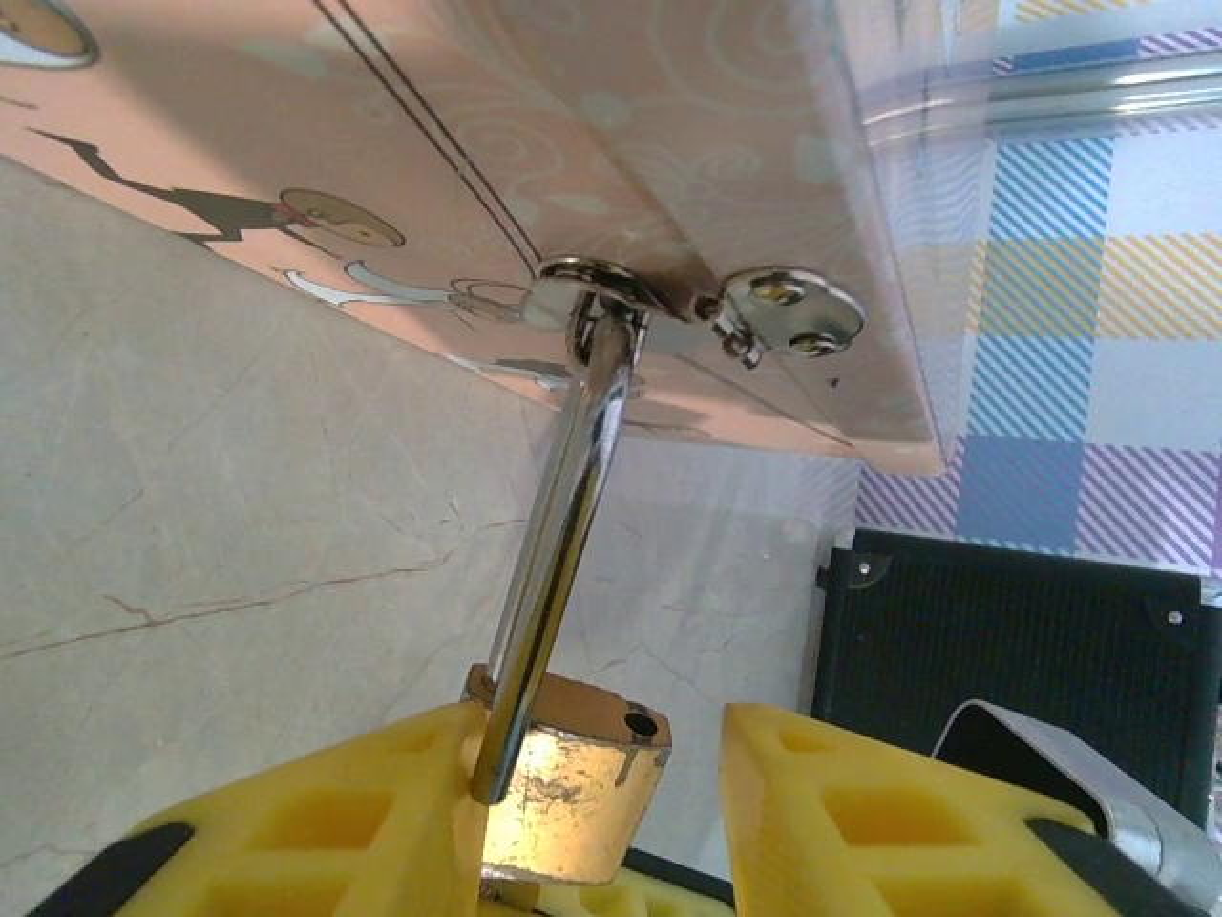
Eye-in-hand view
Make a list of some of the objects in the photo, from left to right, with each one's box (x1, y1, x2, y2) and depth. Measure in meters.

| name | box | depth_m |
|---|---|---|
| metal rod | [470, 313, 638, 804] | 0.072 |
| checkered cloth | [857, 29, 1222, 575] | 0.605 |
| metal rod | [863, 52, 1222, 147] | 0.619 |

